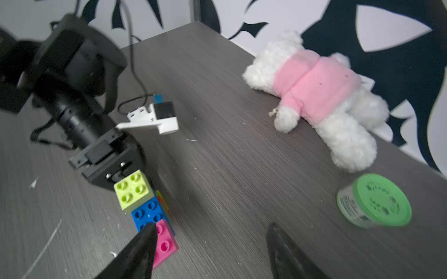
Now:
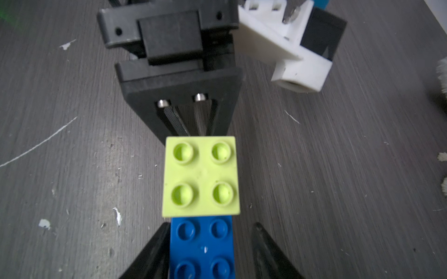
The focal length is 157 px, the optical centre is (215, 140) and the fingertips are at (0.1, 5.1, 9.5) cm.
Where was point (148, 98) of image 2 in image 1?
[101, 177]
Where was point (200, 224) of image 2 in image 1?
[143, 209]
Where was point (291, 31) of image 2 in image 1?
[153, 115]
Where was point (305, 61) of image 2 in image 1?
[163, 123]
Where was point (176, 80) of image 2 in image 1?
[109, 164]
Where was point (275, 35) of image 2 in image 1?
[144, 122]
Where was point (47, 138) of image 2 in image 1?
[47, 244]
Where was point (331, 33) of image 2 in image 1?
[167, 108]
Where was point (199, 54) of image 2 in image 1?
[112, 151]
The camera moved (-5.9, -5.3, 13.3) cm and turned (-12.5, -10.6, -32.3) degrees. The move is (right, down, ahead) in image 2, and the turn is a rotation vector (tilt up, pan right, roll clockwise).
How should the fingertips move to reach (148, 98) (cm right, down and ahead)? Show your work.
Match in image 1: (101, 177)
Lens distortion: small
Without the rotation = (101, 177) rotated by (12.5, 10.6, 32.3) degrees = (145, 89)
Shift in y = 89 - 98 = -9 px, too small to triangulate
Depth by eye ≈ 8.7 cm
Right of the camera = (x - centre x) · depth / focal length = (148 - 215) · 8.7 / 157 = -3.7 cm
Down from the camera = (y - centre y) · depth / focal length = (98 - 140) · 8.7 / 157 = -2.3 cm
Offset = (right, down, depth) - fingertips = (-3.7, -2.3, 8.7) - (0.1, 5.1, 9.5) = (-3.8, -7.4, -0.8) cm
Between the fingers? no
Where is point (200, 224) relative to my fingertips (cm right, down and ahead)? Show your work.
Match in image 1: (143, 209)
Lens distortion: small
Without the rotation = (143, 209) rotated by (12.5, 10.6, 32.3) degrees = (163, 134)
Shift in y = 134 - 224 = -90 px
Pixels from centre = 134 - 140 = -6 px
Depth = (focal length · move down - pixels from centre · move ahead) / shift = (157 · (-5.3) - (-6) · 13.3) / (-90) = (-832.1 - (-79.8)) / (-90) = -752.3 / (-90) = 8.4 cm
Right of the camera ≈ -0.8 cm
Down from the camera ≈ 4.2 cm
Offset = (right, down, depth) - fingertips = (-0.8, 4.2, 8.4) - (0.1, 5.1, 9.5) = (-0.9, -0.9, -1.1) cm
Between the fingers? maybe
